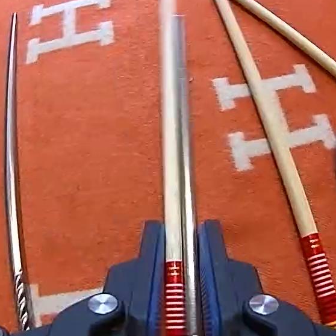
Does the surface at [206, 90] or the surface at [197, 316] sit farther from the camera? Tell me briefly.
The surface at [206, 90] is deeper.

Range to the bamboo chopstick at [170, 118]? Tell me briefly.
I'd estimate 14.6 centimetres.

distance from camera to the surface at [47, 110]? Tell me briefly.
The camera is 15.6 centimetres from the surface at [47, 110].

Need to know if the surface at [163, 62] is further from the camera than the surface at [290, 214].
Yep

